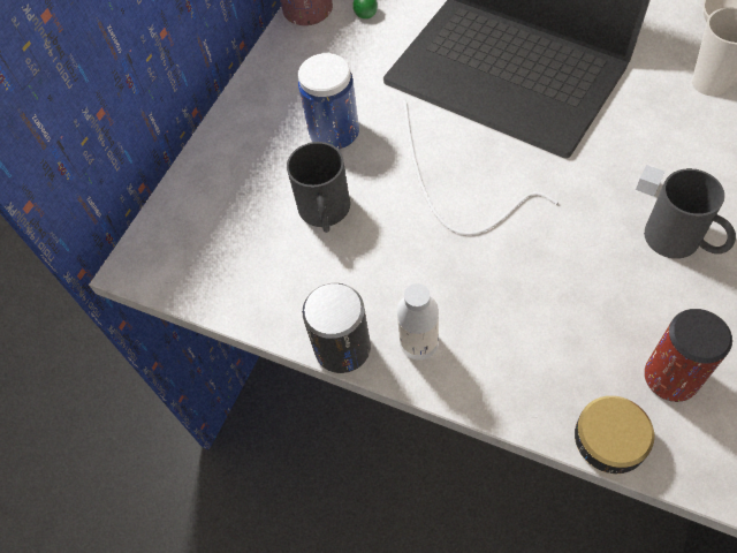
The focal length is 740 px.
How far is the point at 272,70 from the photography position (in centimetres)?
123.4

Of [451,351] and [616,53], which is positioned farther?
[616,53]

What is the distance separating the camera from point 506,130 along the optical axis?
111.8 cm

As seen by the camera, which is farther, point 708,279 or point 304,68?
point 304,68

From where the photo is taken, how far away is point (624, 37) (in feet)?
3.741

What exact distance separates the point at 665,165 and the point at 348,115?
463mm

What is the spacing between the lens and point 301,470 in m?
1.663

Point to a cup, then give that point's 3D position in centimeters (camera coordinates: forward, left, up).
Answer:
(717, 53), at (106.1, -49.8, 31.7)

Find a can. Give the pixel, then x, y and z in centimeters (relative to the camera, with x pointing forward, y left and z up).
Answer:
[614,434], at (84.7, -28.0, -18.0)

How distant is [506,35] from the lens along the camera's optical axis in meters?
1.217

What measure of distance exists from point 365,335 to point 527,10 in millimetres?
638

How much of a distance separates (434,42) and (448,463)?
90.6cm

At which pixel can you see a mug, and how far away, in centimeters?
[683,227], 93.6 centimeters

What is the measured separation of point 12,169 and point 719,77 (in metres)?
0.978

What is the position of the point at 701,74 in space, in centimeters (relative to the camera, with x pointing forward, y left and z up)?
(111.2, -49.8, 30.2)

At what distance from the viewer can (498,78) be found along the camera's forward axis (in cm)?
117.0

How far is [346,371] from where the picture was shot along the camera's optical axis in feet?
3.085

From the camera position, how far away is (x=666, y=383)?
864 mm

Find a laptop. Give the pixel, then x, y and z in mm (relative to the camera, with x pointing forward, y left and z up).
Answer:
(523, 63), at (1181, -246, 337)

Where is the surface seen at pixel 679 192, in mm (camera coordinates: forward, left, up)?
(987, -413, 111)

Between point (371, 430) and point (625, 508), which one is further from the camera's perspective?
point (371, 430)
